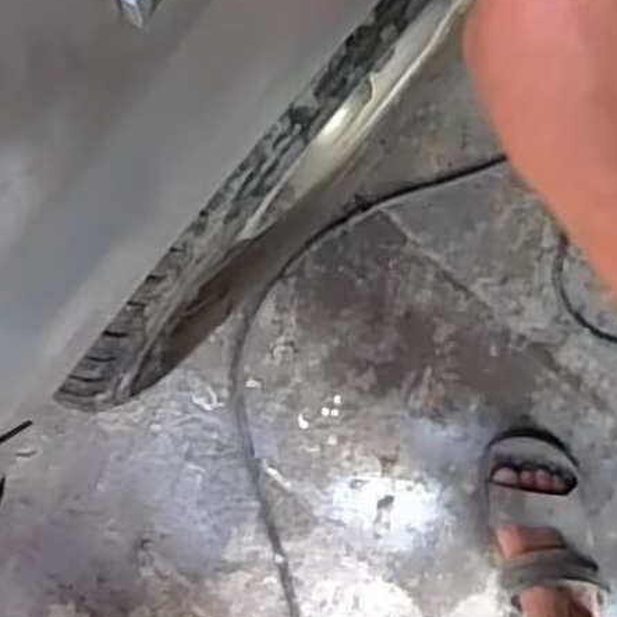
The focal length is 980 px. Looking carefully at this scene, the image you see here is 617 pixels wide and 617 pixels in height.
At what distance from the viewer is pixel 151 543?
1.050m

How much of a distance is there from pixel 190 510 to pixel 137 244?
0.752m

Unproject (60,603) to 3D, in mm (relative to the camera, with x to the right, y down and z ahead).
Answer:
(-277, 330, 1069)

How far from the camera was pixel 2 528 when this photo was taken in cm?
106.3

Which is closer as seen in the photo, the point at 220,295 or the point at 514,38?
the point at 514,38

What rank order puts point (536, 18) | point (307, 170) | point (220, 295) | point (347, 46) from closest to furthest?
point (536, 18)
point (347, 46)
point (307, 170)
point (220, 295)

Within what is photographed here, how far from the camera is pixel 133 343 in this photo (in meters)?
0.562

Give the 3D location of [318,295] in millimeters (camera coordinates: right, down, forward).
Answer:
(9, -12, 1016)

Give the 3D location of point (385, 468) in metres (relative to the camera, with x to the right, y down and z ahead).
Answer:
(0.080, 0.169, 1.023)

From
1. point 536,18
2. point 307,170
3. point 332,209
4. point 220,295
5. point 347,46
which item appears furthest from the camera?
point 332,209

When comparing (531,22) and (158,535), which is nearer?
(531,22)

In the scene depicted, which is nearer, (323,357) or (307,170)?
(307,170)

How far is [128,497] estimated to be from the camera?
1055 millimetres

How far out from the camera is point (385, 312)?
101.5 centimetres

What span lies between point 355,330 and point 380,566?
9.95 inches

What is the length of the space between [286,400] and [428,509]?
7.36 inches

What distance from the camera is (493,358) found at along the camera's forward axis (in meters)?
1.013

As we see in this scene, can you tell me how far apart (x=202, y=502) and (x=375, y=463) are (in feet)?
0.629

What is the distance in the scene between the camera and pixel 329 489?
1.028 m

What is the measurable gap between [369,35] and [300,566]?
0.698 m

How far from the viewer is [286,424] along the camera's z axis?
3.364ft

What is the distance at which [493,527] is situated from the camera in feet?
3.271

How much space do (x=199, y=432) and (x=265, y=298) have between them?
6.37 inches
